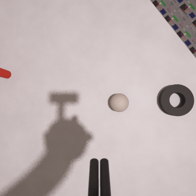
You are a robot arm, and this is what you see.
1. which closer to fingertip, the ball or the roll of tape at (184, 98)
the ball
